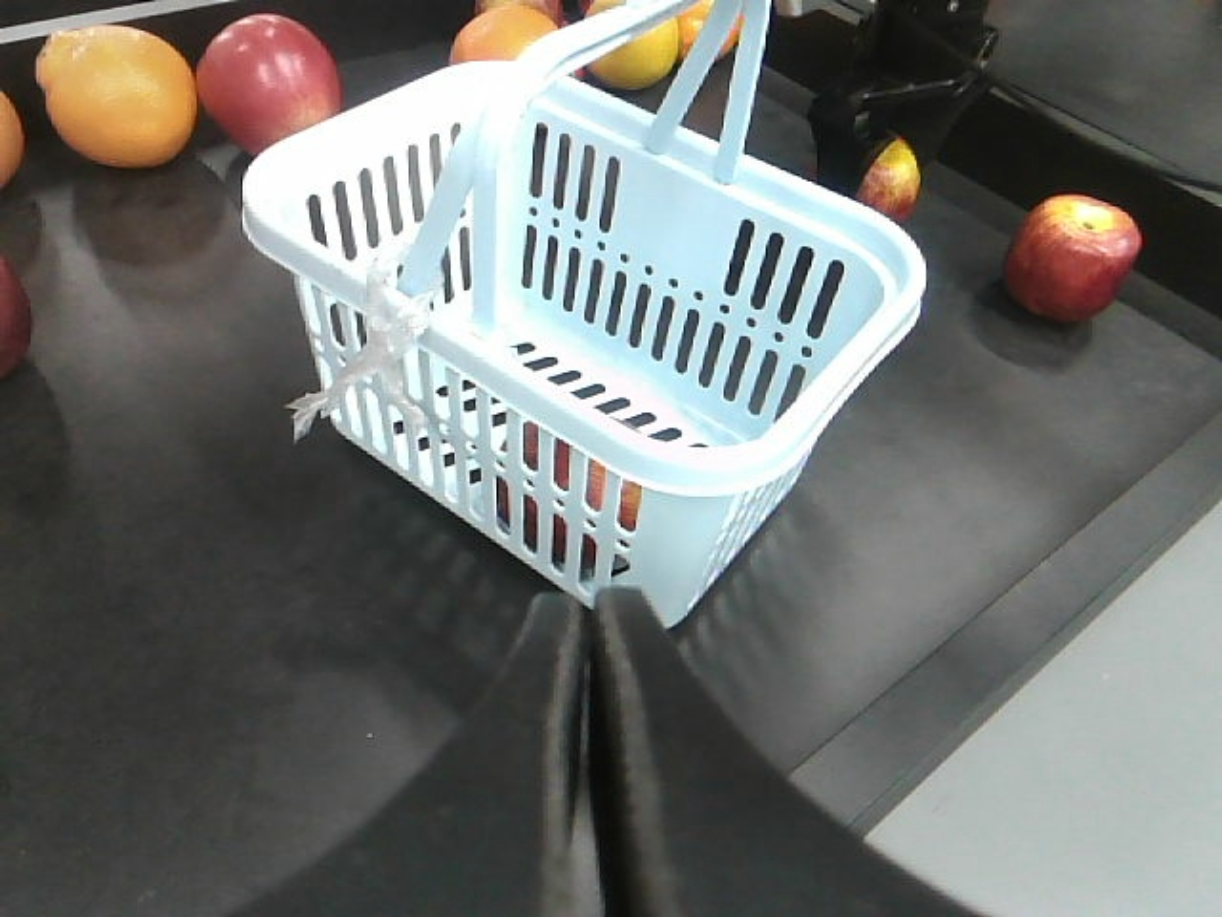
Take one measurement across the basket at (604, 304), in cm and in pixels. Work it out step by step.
Real size ~ 25.1 cm
Opposite edges: (365, 450), (808, 181)
Size in pixels = sqrt((808 - 365)**2 + (450 - 181)**2) = 518 px
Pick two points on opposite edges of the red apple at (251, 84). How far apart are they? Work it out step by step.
Real size ~ 9.3 cm
Opposite edges: (204, 109), (325, 47)
Size in pixels = sqrt((325 - 204)**2 + (109 - 47)**2) = 136 px
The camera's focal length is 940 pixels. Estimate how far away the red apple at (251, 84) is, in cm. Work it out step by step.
Distance from the camera = focal length * real size / size in pixels = 940 * 9.3 / 136 = 64.3 cm
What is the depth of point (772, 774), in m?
0.077
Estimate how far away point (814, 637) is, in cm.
44.6
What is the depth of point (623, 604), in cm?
11.2
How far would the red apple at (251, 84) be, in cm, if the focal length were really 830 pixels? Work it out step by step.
Distance from the camera = focal length * real size / size in pixels = 830 * 9.3 / 136 = 56.8 cm
